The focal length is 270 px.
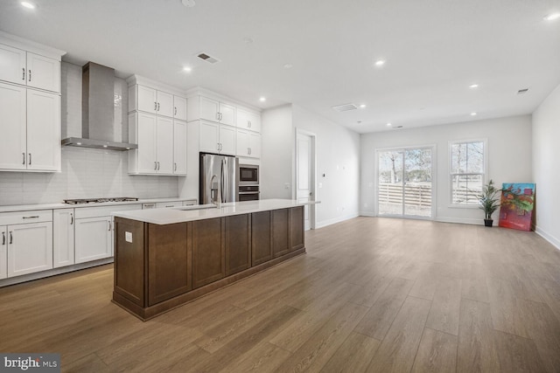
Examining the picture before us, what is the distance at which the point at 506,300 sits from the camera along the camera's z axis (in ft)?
9.01

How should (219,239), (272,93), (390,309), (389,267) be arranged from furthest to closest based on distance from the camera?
(272,93) → (389,267) → (219,239) → (390,309)

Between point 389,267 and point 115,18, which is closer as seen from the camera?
point 115,18

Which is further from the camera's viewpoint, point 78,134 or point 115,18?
point 78,134

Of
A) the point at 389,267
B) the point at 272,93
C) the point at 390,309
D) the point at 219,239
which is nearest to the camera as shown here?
the point at 390,309

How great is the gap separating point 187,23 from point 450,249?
5380mm

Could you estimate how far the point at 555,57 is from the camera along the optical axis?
371 cm

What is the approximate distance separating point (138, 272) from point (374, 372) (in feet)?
6.82

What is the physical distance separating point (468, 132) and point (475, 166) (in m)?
1.00

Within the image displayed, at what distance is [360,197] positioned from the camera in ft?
31.3

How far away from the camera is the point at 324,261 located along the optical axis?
4.08 meters

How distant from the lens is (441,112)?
6.66 meters

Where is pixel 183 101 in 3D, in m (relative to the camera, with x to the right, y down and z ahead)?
(-1.87, -1.64, 5.16)

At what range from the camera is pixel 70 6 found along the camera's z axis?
2.70 metres

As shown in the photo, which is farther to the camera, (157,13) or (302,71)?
(302,71)

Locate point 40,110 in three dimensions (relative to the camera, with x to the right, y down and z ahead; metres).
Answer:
(-3.15, -1.00, 3.51)

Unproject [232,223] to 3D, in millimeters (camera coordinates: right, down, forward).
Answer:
(-575, 443, 3217)

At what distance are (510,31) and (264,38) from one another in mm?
2868

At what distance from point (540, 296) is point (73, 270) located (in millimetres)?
5683

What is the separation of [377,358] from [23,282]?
4070 millimetres

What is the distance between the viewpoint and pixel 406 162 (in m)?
8.67

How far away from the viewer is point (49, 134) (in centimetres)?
360

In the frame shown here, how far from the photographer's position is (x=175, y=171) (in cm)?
500
